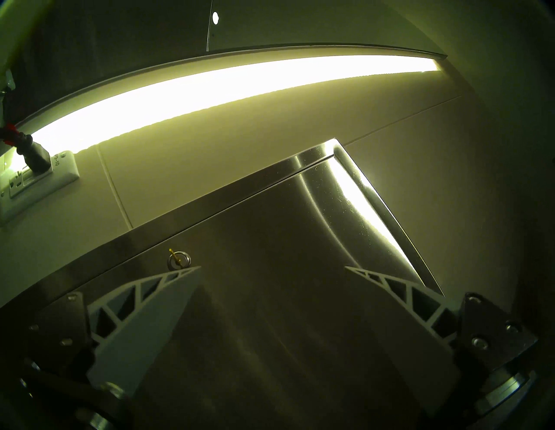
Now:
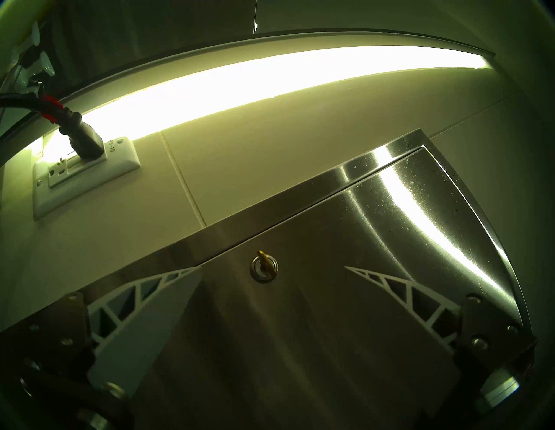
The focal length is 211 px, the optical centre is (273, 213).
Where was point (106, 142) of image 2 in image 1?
[52, 157]
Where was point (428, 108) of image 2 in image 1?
[357, 115]
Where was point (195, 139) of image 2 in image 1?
[127, 151]
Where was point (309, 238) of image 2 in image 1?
[222, 237]
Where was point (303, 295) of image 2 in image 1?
[213, 286]
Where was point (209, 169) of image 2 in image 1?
[137, 178]
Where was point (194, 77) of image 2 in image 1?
[128, 93]
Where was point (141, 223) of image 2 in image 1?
[78, 228]
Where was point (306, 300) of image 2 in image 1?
[215, 290]
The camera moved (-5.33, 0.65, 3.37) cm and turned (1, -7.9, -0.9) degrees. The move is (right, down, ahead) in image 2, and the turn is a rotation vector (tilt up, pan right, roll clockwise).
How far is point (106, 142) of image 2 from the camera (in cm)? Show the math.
In image 1: (52, 157)
Lens distortion: too large to triangulate
Depth: about 18.8 cm
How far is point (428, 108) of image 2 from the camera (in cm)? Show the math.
In image 1: (357, 115)
Lens distortion: too large to triangulate
Depth: about 30.0 cm
